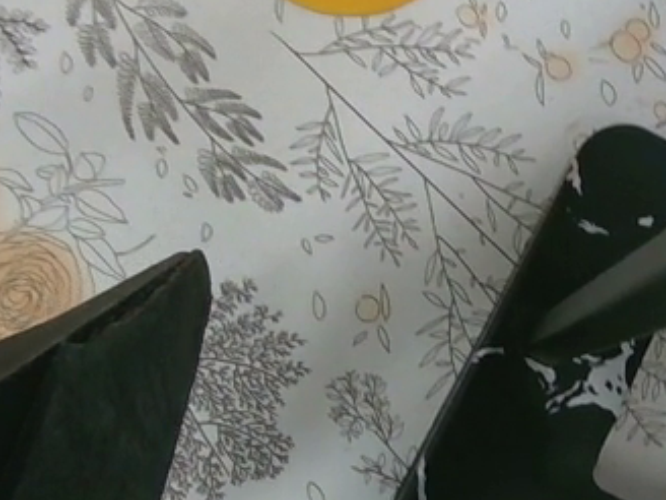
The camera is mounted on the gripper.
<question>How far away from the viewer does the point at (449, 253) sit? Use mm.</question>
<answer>Roughly 235 millimetres.</answer>
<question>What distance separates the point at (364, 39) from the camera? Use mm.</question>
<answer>Roughly 251 millimetres.</answer>
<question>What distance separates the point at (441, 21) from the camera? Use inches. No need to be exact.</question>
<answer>The point at (441, 21) sits about 10 inches away.</answer>
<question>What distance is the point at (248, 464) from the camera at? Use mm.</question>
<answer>Depth: 227 millimetres.</answer>
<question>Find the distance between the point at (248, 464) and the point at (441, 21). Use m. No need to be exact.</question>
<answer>Roughly 0.15 metres in a straight line.</answer>
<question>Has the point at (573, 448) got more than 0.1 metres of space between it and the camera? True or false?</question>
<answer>True.</answer>
